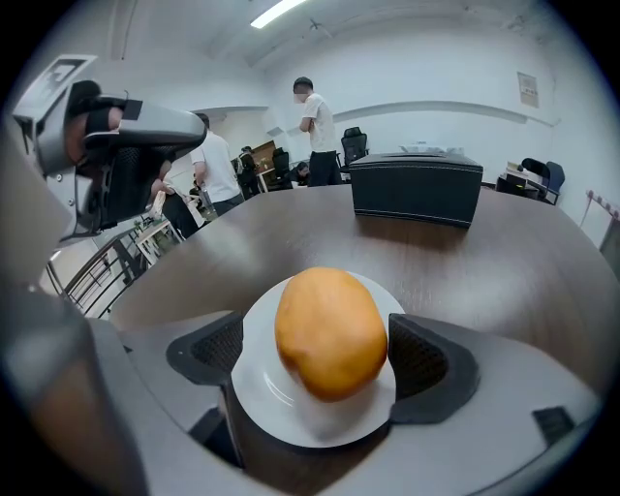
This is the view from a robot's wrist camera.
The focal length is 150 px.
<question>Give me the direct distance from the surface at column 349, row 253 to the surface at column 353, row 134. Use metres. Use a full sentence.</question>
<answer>The distance separating the surface at column 349, row 253 and the surface at column 353, row 134 is roughly 3.228 m.</answer>
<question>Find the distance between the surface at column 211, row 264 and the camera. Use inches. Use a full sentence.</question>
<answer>The camera is separated from the surface at column 211, row 264 by 10.7 in.</answer>
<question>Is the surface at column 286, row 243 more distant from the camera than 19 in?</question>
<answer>No</answer>
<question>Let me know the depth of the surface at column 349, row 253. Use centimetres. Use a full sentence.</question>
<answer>The surface at column 349, row 253 is at a depth of 19.9 cm.</answer>
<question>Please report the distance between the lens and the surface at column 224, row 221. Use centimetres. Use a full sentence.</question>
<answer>From where the picture was taken, the surface at column 224, row 221 is about 51.8 cm away.</answer>
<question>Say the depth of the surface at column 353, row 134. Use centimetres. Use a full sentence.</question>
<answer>The distance from the camera to the surface at column 353, row 134 is 245.9 cm.</answer>
